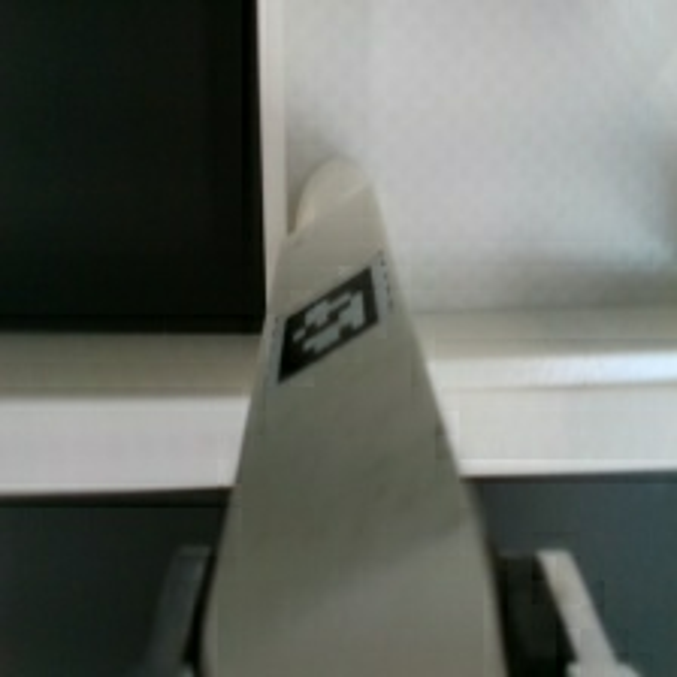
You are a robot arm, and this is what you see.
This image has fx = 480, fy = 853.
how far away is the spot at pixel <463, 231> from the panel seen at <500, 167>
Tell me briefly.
Around 18 mm.
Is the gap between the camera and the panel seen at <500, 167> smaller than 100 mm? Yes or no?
No.
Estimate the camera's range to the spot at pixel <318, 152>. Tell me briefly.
Roughly 174 mm.
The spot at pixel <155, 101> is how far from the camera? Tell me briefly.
Estimated at 166 mm.
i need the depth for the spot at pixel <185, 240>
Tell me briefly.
Approximately 178 mm.
